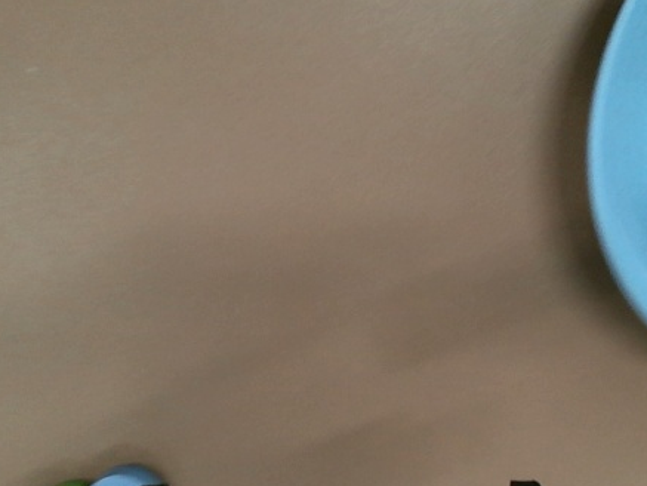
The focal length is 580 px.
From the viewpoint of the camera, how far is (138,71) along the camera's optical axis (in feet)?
0.720

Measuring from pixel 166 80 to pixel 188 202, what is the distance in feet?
0.147

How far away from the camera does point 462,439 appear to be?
0.243 metres

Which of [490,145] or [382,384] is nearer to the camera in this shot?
[490,145]

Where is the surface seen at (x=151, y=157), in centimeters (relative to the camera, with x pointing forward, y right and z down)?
(22.6, -6.4, -3.2)

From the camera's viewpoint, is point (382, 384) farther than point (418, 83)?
Yes

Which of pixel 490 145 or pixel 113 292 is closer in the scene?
pixel 490 145

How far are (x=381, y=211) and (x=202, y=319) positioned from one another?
86mm

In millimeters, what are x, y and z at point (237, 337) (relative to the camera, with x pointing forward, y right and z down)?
(240, -35, 39)

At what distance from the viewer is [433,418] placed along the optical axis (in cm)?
24.2

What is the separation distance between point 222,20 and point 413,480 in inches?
8.05

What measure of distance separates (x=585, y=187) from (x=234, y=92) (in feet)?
0.452

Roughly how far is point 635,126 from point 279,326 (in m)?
0.157

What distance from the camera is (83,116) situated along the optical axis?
225mm

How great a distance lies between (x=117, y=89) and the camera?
22.2 cm

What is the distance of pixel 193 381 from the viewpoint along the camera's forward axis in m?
0.246

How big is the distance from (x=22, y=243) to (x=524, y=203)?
0.198 m

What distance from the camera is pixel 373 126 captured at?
0.713 feet

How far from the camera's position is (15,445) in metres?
0.259

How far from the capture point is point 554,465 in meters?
0.243

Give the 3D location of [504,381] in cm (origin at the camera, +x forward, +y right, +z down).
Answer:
(23.5, 7.7, 5.9)
